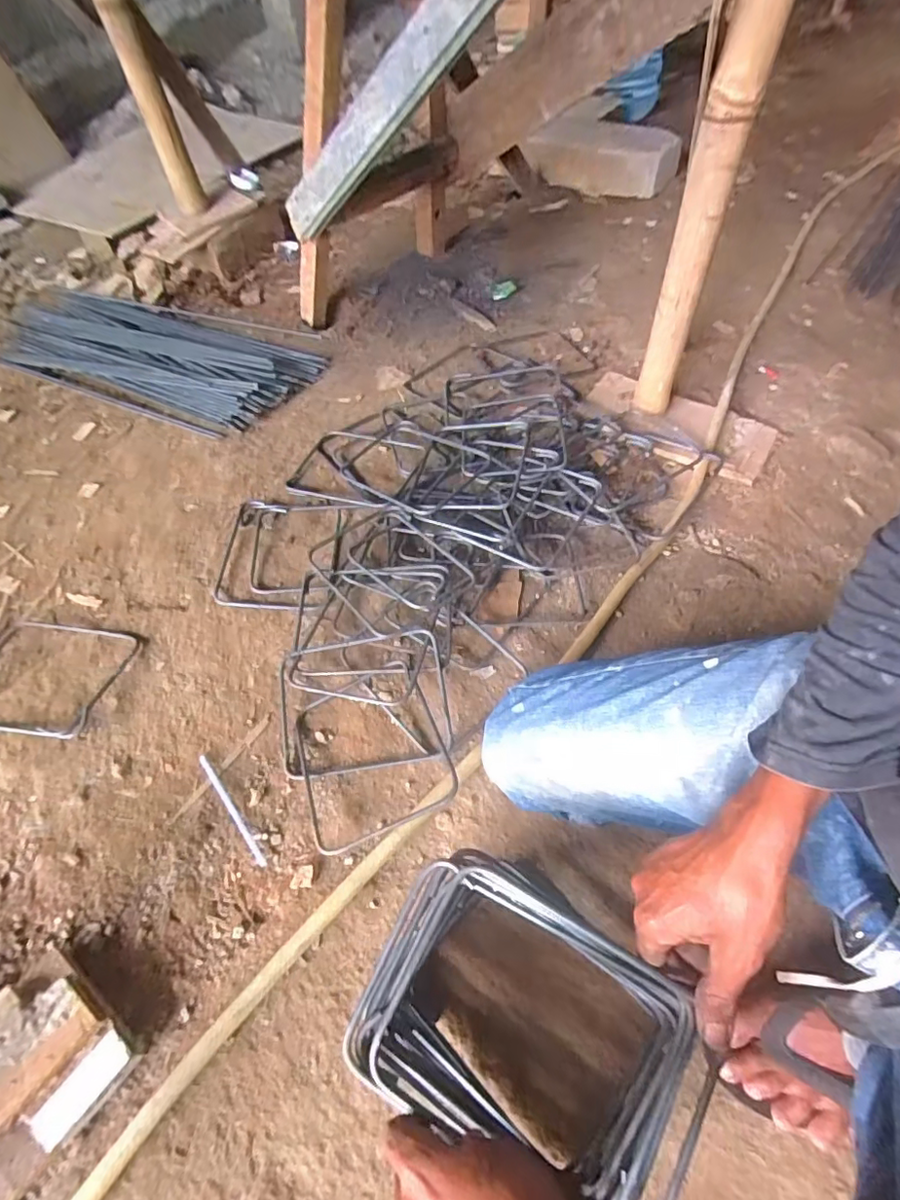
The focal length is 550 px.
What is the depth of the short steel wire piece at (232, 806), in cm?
67.4
